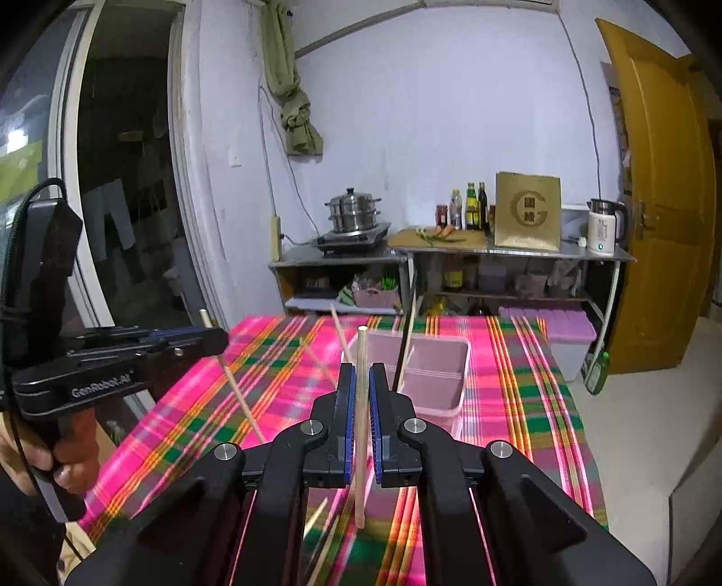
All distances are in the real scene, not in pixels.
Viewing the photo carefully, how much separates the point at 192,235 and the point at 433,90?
1485 mm

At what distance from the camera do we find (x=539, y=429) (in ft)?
1.004

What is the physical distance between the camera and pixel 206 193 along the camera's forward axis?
3.448ft

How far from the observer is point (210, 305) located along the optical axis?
1321mm

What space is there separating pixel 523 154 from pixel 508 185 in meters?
0.506

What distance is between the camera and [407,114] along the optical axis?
1.288m

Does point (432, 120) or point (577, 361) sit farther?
point (432, 120)

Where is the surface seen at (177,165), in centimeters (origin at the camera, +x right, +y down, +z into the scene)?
(-87.8, -66.4, 100.6)

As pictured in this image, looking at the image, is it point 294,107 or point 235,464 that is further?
point 294,107

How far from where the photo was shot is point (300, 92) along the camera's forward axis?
4.402 ft

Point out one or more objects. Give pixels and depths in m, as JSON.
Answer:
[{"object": "holder", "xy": [440, 378], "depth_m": 0.298}]

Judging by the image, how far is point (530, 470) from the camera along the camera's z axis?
0.055m

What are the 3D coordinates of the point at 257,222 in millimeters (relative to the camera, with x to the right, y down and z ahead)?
(-521, -412, 1314)

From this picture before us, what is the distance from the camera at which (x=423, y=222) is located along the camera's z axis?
1536 mm

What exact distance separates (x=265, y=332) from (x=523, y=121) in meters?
1.590

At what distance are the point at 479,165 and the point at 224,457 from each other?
1607 millimetres

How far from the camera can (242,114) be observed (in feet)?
3.578

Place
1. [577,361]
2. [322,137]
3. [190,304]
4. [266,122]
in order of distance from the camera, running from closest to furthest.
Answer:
[577,361] < [266,122] < [322,137] < [190,304]
